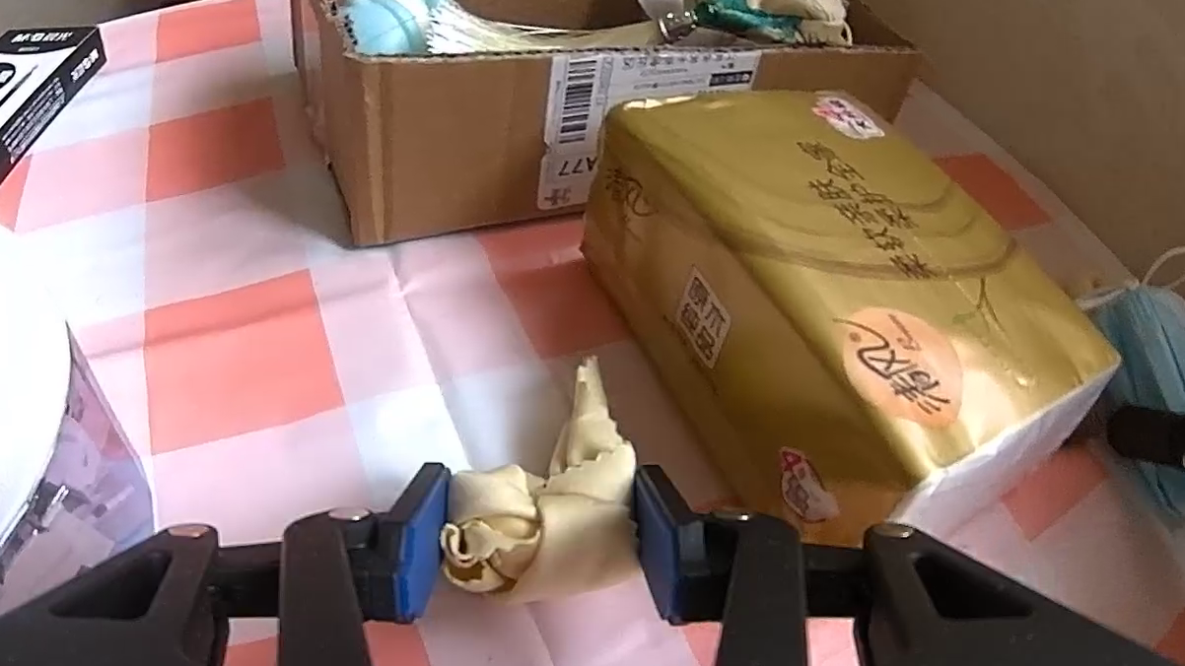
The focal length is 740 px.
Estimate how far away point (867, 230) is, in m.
0.172
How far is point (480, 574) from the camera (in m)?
0.140
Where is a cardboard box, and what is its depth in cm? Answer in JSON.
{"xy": [434, 145], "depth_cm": 21.4}
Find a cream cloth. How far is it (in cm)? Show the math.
Pixel: (522, 537)
Opposite edges: (450, 481), (633, 478)
Apparent size = √((633 − 450)² + (481 − 478)²) = 183 px
Real size ≈ 3.7 cm
Depth = focal length × real size ÷ apparent size = 740 × 3.7 ÷ 183 = 15.0 cm
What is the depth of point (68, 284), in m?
0.216
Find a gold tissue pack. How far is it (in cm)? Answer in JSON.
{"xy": [861, 345], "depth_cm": 14.4}
